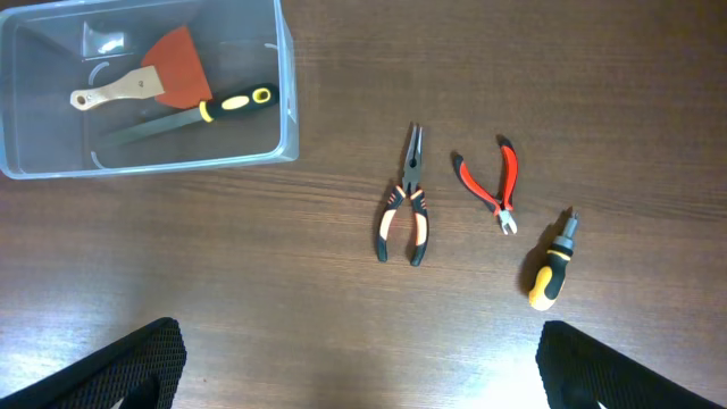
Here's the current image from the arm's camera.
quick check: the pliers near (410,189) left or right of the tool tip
right
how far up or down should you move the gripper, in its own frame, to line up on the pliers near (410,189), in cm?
down: 9.7
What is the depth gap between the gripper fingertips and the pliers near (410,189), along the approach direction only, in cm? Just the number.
33.7
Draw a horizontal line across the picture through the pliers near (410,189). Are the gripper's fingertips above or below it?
below
